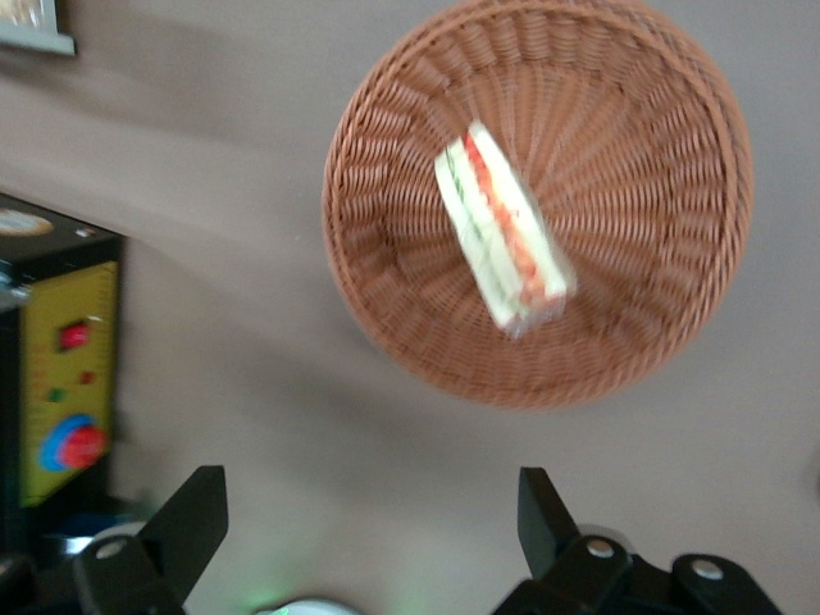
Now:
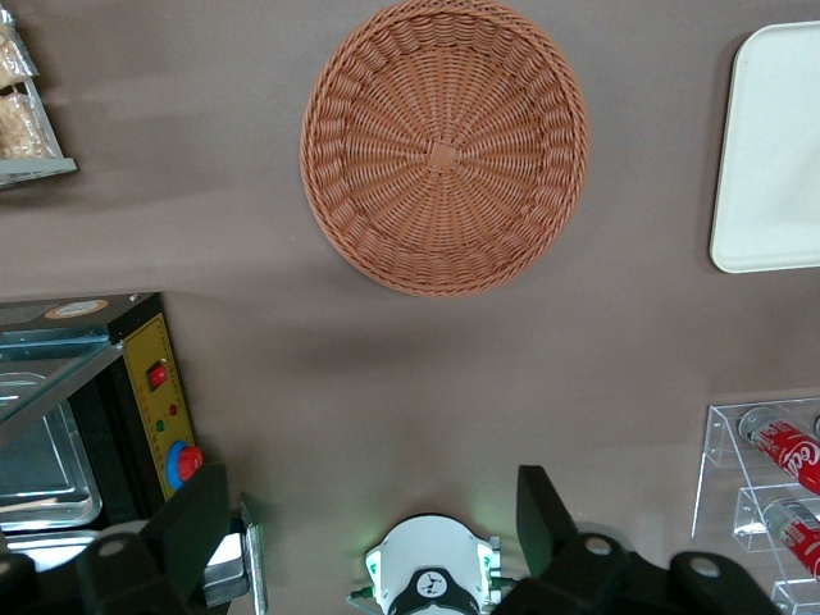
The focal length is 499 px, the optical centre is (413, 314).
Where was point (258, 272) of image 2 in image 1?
[242, 260]
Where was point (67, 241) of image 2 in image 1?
[41, 135]
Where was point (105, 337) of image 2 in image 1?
[3, 277]
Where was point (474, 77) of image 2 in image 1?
[606, 127]
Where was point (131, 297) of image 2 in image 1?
[82, 232]
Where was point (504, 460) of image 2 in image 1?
[445, 589]
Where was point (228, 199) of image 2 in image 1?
[237, 160]
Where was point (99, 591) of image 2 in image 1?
on the gripper
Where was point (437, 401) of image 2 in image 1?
[396, 494]
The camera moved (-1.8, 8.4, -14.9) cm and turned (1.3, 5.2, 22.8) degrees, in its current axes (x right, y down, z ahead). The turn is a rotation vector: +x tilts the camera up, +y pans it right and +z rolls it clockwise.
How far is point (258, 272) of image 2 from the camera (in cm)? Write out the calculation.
Match in image 1: (242, 260)
Lens distortion: small
With the camera's turn undone = (242, 260) rotated by (-1.3, -5.2, -22.8) degrees = (185, 351)
Shift in y = 351 - 272 = 79 px
Pixels from centre = 351 - 314 = 37 px
Depth = (focal length * move down - pixels from centre * move ahead) / shift = (499 * 8.4 - 37 * (-14.9)) / 79 = (4191.6 - (-551.3)) / 79 = 4742.9 / 79 = 60.0 cm
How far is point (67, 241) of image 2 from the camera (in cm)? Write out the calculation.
Match in image 1: (41, 135)
Lens distortion: small
With the camera's turn undone = (41, 135) rotated by (-1.3, -5.2, -22.8) degrees = (-75, 312)
Shift in x = -75 - 67 = -142 px
Pixels from centre = -75 - 413 = -488 px
Depth = (focal length * move right - pixels from centre * move ahead) / shift = (499 * (-1.8) - (-488) * (-14.9)) / (-142) = (-898.2 - 7271.2) / (-142) = -8169.4 / (-142) = 57.5 cm
